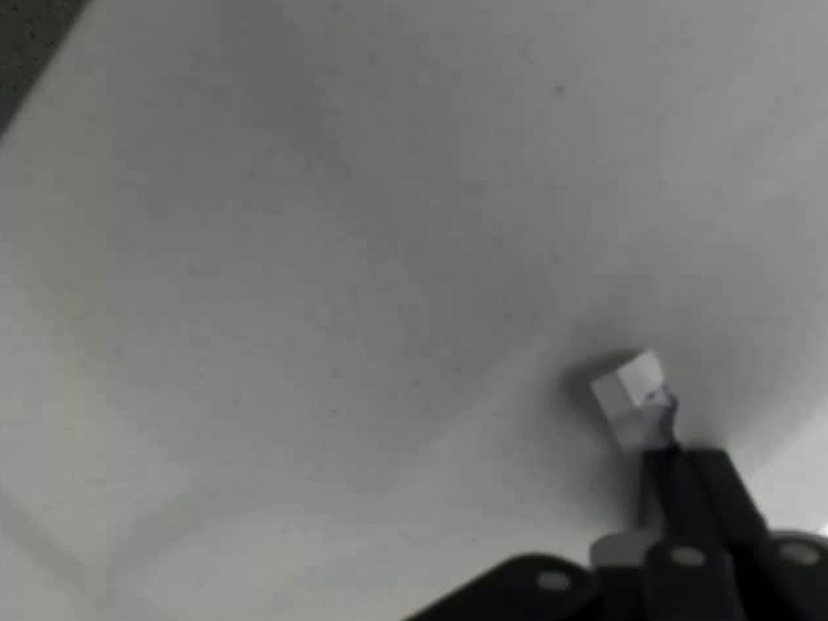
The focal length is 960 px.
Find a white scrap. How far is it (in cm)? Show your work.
Position in the image: (631, 397)
Opposite edges: (618, 361), (653, 448)
Span in pixels = sqrt((653 - 618)**2 + (448 - 361)**2) = 94 px
True span ~ 1.7 cm
Distance from the camera = focal length * true span / span in pixels = 960 * 1.7 / 94 = 17.4 cm
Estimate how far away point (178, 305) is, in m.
0.161
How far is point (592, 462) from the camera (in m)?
0.169
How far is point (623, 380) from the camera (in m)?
0.161
